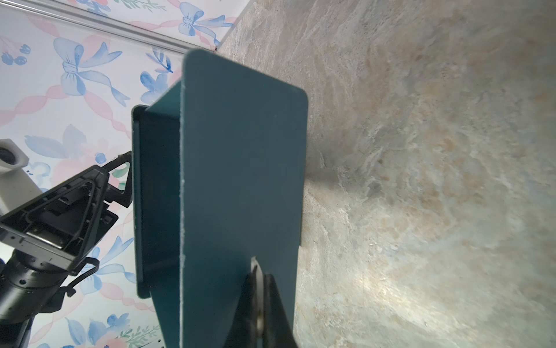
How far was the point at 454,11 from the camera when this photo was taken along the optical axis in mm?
160

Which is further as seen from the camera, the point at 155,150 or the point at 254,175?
the point at 155,150

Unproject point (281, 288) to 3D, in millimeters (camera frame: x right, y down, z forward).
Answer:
(9, 59, 109)

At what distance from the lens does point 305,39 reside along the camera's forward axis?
302 mm

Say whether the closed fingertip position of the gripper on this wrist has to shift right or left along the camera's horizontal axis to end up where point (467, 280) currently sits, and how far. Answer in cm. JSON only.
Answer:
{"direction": "right", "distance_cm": 16.2}

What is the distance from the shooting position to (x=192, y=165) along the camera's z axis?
2.94 inches

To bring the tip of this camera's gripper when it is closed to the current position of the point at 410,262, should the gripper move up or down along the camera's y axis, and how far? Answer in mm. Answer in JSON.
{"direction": "down", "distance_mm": 29}

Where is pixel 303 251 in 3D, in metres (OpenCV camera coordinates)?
(0.061, 0.117, 0.315)

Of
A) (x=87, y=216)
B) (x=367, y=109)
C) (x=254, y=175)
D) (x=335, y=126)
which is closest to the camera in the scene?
(x=254, y=175)

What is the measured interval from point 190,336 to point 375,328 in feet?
0.752

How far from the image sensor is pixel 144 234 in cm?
22.1

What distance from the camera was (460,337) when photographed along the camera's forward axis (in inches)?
6.31

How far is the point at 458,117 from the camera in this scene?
0.158m

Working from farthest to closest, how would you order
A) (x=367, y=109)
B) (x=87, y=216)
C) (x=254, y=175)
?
(x=367, y=109), (x=87, y=216), (x=254, y=175)

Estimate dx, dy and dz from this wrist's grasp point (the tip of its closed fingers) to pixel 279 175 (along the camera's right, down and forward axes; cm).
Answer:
(0.6, -5.0, 0.5)

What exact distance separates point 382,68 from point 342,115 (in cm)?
6.1

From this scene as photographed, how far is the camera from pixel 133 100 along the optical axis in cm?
63.2

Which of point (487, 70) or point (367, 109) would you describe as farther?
point (367, 109)

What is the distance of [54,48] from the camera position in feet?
1.769

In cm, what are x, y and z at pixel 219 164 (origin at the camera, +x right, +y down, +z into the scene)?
(-1.9, -0.4, 8.0)

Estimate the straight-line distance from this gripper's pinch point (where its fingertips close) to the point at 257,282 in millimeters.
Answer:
12

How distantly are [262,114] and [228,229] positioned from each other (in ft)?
0.168

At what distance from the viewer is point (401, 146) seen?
193mm

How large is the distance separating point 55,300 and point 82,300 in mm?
493

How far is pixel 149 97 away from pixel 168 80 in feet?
0.288

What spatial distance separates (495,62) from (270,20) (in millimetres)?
350

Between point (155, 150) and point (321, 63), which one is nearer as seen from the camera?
point (155, 150)
